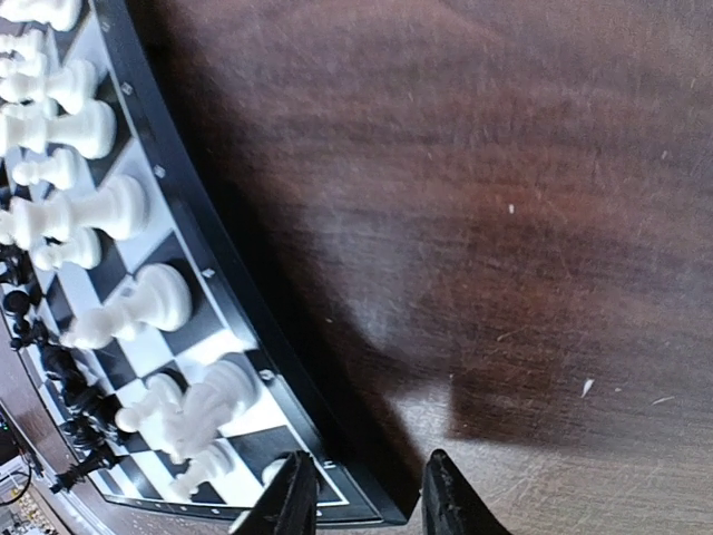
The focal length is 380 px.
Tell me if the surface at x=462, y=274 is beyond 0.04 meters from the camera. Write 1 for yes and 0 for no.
1
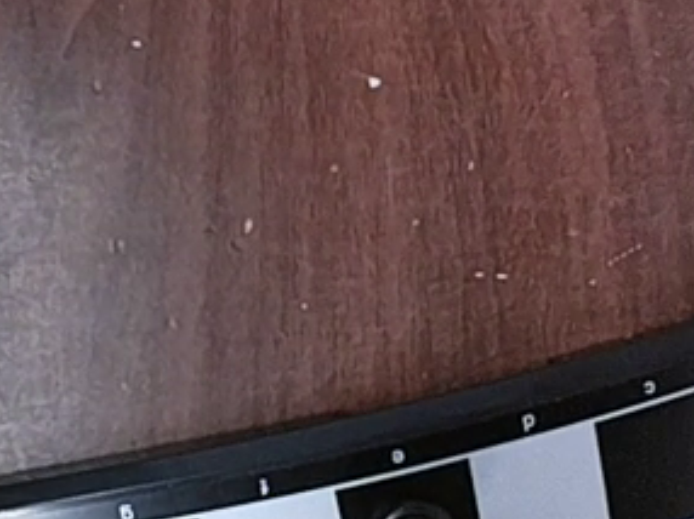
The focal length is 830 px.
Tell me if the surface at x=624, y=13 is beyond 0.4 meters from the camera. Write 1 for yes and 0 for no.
0
